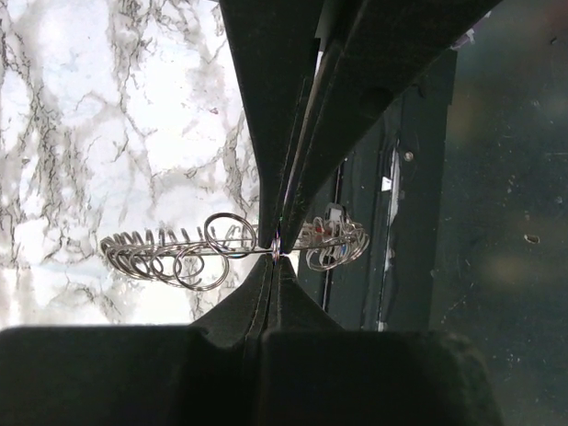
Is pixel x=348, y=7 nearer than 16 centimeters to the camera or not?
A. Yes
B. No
A
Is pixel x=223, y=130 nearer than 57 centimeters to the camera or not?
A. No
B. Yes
B
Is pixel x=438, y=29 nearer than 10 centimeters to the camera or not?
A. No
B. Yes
B
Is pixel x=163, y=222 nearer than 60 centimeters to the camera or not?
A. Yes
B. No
A
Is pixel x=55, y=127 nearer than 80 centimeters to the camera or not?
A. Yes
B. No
A
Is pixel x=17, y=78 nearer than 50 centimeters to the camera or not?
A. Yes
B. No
A
